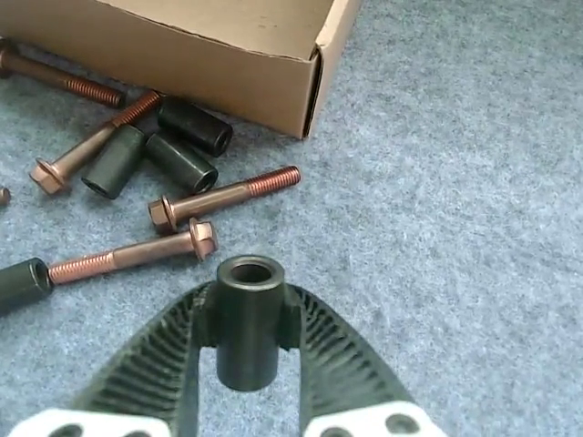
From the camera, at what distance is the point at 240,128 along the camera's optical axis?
222 mm

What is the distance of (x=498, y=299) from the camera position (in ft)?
0.647

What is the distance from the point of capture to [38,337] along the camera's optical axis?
178 millimetres

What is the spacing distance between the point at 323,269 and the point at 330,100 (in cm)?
9.6

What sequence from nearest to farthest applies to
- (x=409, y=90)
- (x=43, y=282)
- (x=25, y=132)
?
(x=43, y=282)
(x=25, y=132)
(x=409, y=90)

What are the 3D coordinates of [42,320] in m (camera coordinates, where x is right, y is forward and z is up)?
(-0.105, 0.181, -0.047)

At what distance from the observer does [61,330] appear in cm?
18.0

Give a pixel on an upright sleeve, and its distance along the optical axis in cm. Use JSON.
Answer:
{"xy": [248, 332], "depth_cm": 11.1}

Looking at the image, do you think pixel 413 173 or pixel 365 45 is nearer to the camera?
pixel 413 173

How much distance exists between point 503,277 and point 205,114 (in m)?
0.167

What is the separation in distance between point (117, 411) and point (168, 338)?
0.076 ft

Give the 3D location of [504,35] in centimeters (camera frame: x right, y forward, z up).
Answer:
(13.6, 25.6, 10.9)

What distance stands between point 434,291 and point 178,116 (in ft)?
0.492

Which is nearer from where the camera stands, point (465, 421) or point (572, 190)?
point (465, 421)

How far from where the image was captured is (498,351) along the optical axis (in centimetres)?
18.8

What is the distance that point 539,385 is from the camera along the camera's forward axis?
0.184m

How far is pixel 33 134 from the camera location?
21.4 centimetres

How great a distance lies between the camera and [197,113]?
0.207m
